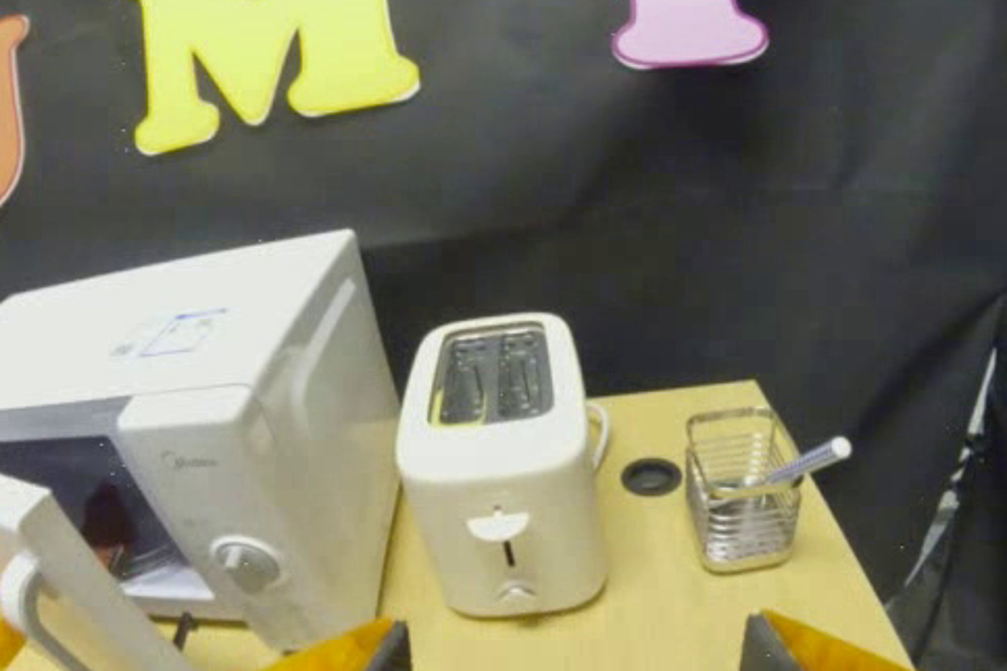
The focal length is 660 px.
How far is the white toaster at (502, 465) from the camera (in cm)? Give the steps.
Real size ≈ 12.2 cm
Endpoints: (399, 465), (599, 465)
Size in pixels = 599 - 399 = 200 px
Depth = focal length * real size / size in pixels = 660 * 12.2 / 200 = 40.3 cm
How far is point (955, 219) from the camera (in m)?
0.69
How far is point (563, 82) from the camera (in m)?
0.64
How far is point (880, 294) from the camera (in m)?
0.74
